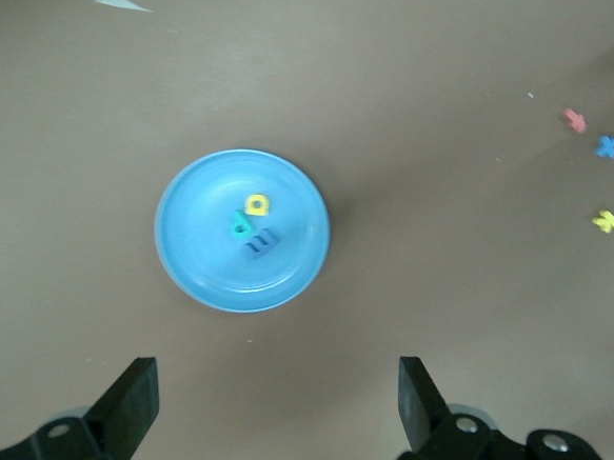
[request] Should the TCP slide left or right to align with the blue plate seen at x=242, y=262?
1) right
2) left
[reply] 2
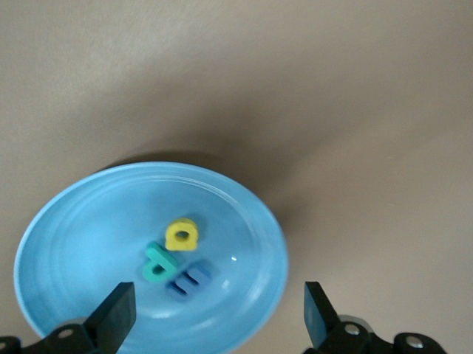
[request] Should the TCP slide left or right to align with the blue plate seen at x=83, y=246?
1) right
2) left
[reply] 2
